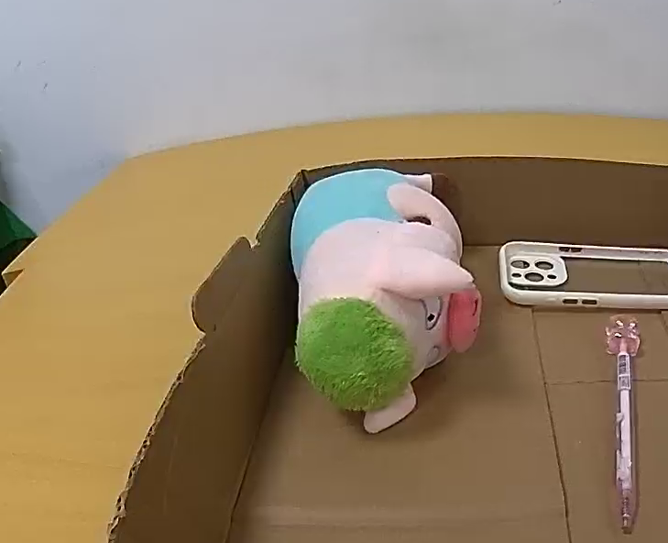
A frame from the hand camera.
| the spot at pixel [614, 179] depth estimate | 40.3 centimeters |
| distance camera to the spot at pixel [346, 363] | 26.8 centimeters |
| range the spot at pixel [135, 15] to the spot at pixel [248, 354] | 79.7 centimeters |
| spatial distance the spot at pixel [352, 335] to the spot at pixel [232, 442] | 8.9 centimeters |
